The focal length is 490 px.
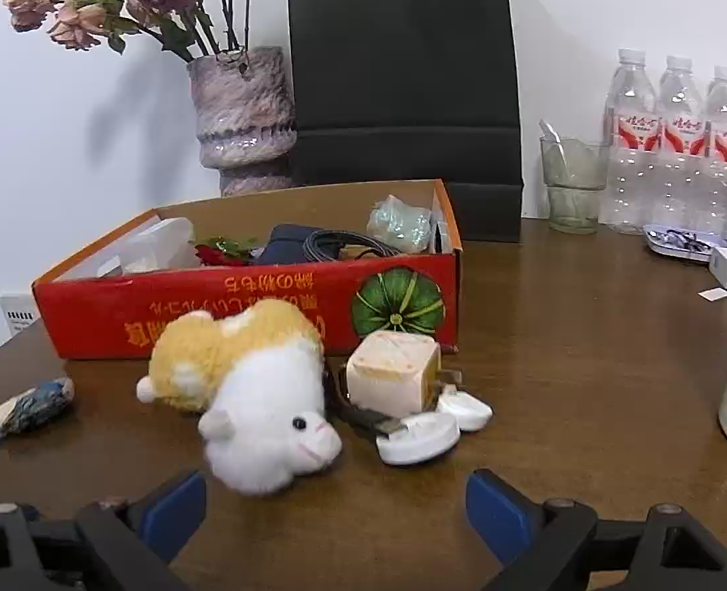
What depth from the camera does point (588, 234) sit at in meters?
0.533

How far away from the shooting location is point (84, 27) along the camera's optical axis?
0.438 metres

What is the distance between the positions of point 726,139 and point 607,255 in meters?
0.226

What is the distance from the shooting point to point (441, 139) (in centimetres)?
50.2

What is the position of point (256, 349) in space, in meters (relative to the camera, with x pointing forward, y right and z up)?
(0.245, -0.054, -0.027)

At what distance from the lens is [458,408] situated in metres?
0.246

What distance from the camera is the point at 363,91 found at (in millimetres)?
512

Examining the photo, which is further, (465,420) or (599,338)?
(599,338)

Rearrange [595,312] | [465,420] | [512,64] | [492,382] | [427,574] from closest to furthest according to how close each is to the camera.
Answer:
[427,574] < [465,420] < [492,382] < [595,312] < [512,64]

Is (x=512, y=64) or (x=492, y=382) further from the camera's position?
(x=512, y=64)

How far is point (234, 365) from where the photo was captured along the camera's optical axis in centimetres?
24.3

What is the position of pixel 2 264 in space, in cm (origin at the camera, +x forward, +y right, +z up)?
(100.3, -90.0, 10.9)

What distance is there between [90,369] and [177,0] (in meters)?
0.392

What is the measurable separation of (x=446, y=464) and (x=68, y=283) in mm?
292

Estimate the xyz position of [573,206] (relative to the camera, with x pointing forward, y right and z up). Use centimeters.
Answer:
(52.5, 23.9, 10.7)

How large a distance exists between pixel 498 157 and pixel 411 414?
1.095 feet

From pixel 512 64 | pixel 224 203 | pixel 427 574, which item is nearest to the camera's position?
pixel 427 574

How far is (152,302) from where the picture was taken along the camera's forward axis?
0.317 m

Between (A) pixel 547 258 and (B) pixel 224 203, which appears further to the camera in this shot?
(B) pixel 224 203

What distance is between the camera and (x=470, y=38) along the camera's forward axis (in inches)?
17.61

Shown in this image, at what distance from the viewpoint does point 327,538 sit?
0.627 feet

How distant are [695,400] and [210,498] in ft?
0.927

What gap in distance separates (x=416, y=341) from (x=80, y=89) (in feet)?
2.689
